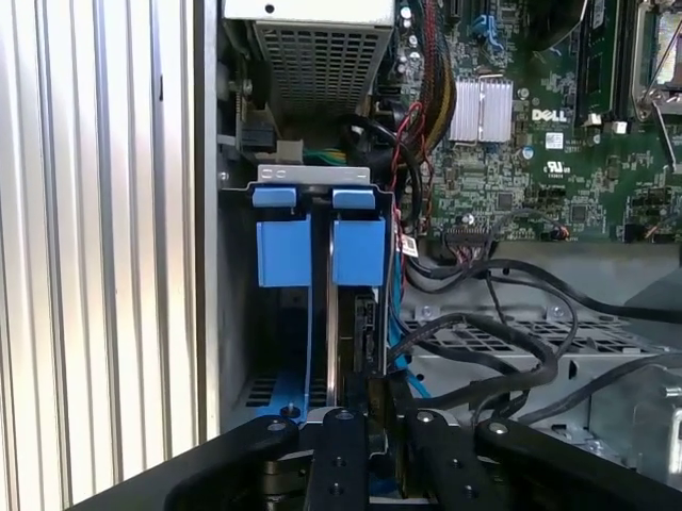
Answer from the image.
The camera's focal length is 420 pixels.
The spot at pixel (580,250) — depth, in cm?
33.2 cm

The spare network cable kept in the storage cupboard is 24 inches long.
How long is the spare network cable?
24 inches

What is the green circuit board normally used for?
Connecting a computer's components

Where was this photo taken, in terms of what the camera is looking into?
The camera is looking down into an open metal computer case, next to a ridged, light-coloured surface.

Camera-wise, the spot at (363,331) or the spot at pixel (18,457), which is closer?
the spot at (363,331)

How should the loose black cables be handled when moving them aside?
Move them gently without tugging, so that their connectors aren't strained.

